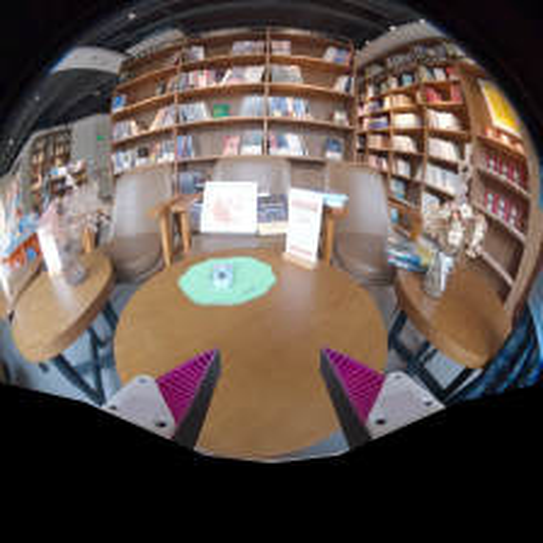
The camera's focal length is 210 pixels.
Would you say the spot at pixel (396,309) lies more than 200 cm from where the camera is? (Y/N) N.
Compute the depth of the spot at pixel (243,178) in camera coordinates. Roughly 114.2 cm from the viewpoint.
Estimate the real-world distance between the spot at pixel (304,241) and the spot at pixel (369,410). Around 55.4 cm, point to point.
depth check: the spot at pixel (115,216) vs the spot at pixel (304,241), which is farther I'd go with the spot at pixel (115,216).
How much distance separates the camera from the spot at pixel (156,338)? Depth: 36.0 cm.
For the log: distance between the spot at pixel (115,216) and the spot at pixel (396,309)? Roughly 200.5 cm in a straight line.
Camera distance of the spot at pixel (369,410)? Depth: 7.2 cm.
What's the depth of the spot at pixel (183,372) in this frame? It's roughly 11.1 cm from the lens.
